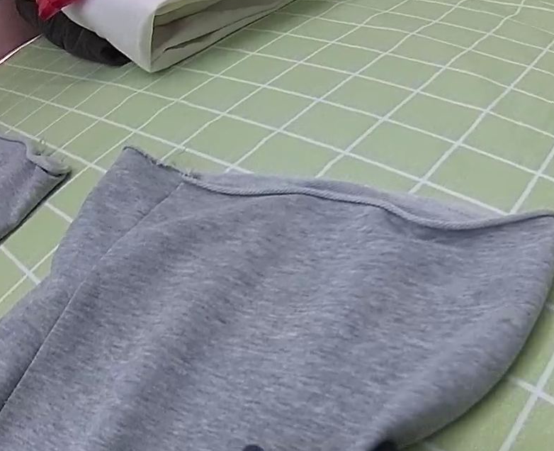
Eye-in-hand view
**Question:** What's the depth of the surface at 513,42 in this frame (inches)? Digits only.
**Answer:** 13.5

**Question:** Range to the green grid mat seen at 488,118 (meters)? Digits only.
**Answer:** 0.272

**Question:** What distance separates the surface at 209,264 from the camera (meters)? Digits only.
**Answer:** 0.216

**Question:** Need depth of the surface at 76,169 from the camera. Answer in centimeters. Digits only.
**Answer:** 31.5

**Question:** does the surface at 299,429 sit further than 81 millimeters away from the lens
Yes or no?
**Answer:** Yes.

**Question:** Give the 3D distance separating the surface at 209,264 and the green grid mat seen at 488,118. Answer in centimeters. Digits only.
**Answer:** 17.2

